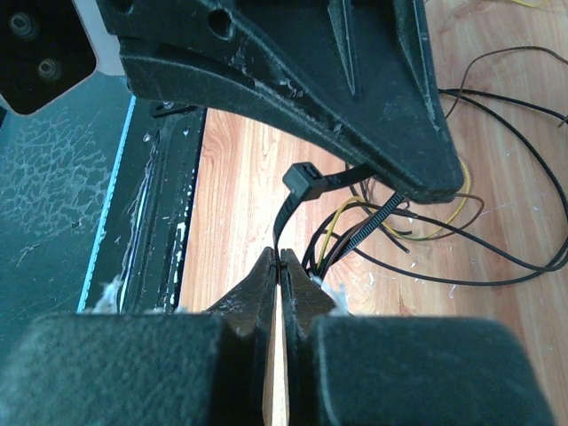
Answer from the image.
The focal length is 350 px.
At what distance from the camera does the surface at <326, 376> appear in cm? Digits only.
3.2
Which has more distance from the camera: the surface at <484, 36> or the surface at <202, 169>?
surface at <202, 169>
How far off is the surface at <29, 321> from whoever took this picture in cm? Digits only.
39.9
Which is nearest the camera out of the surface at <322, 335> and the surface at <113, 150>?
surface at <322, 335>
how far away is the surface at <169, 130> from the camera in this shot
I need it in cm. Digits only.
42.3
